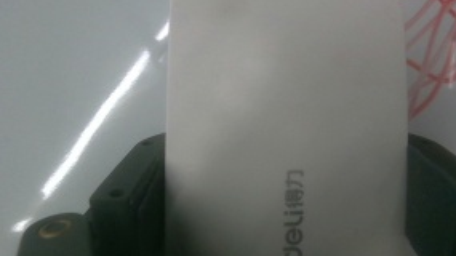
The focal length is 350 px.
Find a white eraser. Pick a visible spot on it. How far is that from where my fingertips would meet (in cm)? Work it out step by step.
Where the fingertips would meet: at (279, 157), depth ≈ 11.4 cm
White eraser: at (287, 141), depth ≈ 8.4 cm
Forward = object depth - fingertip depth = 8.4 - 11.4 = -3.0 cm
Right of the fingertips ≈ -0.1 cm
Down from the fingertips ≈ -0.6 cm
Distance = sqrt(forward^2 + right^2 + down^2) = sqrt((-3.0)^2 + (-0.1)^2 + (-0.6)^2) = 3.1 cm
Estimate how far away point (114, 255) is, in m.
0.07
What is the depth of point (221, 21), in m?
0.09
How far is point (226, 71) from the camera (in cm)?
8.4
